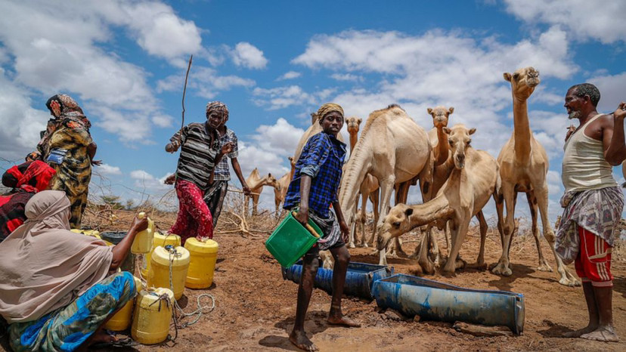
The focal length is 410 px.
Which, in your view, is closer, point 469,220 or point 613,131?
point 613,131

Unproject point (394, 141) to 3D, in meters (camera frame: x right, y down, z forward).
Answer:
(1.63, -0.69, 8.24)

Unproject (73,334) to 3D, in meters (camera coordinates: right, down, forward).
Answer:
(-1.81, 1.20, 3.11)

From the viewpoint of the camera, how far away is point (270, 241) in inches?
150

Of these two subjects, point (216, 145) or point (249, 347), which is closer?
point (249, 347)

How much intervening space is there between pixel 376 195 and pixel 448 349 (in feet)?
28.1

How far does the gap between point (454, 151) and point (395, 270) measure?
7.63 ft

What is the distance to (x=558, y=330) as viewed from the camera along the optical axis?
14.8ft

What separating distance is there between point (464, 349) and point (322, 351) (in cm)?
133

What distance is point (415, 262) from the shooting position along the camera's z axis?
790 centimetres

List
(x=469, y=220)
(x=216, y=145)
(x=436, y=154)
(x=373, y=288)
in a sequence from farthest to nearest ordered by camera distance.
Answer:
(x=436, y=154)
(x=469, y=220)
(x=216, y=145)
(x=373, y=288)

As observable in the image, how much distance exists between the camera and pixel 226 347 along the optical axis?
12.7ft

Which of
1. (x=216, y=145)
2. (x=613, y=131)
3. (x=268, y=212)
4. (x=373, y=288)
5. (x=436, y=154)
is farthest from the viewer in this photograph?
(x=268, y=212)

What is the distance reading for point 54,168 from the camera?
5.05m

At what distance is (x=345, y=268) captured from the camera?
4316 millimetres

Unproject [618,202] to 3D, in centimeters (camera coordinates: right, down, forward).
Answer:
(302, 26, 407)

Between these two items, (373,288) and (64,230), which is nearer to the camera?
(64,230)

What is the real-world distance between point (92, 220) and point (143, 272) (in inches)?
200

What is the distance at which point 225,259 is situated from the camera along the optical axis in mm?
7309

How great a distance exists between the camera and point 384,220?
259 inches

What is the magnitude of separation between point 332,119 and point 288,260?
148 centimetres

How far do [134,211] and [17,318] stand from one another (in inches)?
422

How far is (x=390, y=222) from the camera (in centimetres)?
641
